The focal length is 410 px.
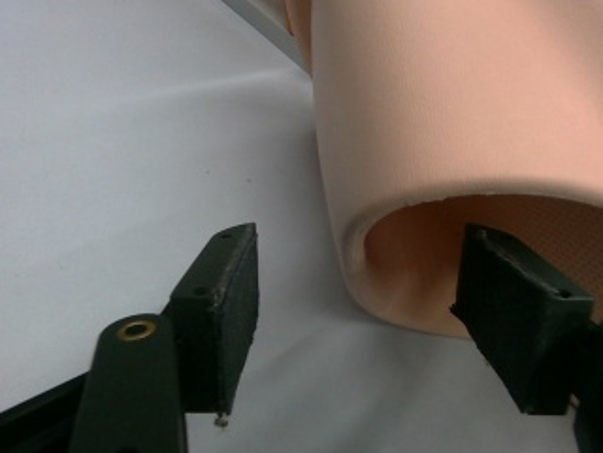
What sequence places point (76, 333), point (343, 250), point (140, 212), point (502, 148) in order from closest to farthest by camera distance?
point (502, 148), point (343, 250), point (76, 333), point (140, 212)

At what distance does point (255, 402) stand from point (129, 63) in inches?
6.95

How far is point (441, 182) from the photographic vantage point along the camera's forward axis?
0.232 ft

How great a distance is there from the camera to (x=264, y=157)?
0.592 feet

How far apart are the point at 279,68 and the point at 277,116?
46mm

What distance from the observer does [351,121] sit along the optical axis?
9.1cm

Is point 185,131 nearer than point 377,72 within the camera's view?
No

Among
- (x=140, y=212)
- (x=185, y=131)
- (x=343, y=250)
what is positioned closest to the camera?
(x=343, y=250)

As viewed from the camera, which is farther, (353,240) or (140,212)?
(140,212)

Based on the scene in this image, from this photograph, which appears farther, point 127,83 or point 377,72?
point 127,83

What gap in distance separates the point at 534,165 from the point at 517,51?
0.097ft

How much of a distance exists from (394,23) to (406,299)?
0.078 meters

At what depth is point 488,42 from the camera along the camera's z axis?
8.4 centimetres

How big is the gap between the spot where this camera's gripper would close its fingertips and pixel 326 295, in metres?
0.032

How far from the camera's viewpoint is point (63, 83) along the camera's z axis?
0.187m

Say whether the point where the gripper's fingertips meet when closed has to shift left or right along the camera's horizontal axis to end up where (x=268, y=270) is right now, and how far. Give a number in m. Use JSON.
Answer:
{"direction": "left", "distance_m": 0.027}

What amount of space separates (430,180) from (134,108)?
0.156 m

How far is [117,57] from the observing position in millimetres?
209

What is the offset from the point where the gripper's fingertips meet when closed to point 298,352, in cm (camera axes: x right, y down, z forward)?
(-1.7, 3.0, 1.1)

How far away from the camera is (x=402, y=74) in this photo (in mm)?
84

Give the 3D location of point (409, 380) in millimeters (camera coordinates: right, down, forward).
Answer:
(34, 47, 124)

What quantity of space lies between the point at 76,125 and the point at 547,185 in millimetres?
173

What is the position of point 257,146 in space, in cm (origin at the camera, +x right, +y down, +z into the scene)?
(-1.9, -3.6, 18.5)

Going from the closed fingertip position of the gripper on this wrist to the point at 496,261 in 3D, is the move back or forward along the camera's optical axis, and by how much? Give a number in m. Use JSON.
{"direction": "back", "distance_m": 0.032}

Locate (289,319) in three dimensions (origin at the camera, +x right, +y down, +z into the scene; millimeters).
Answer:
(-4, 30, 131)

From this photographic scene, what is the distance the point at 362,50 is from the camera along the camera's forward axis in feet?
0.307

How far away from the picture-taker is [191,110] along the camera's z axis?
19.3 cm
